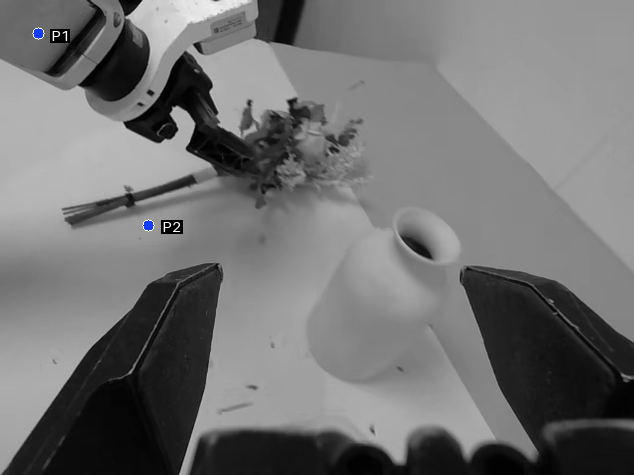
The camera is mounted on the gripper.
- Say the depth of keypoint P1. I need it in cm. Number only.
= 20
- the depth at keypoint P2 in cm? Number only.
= 37
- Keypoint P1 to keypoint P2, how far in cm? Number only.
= 20
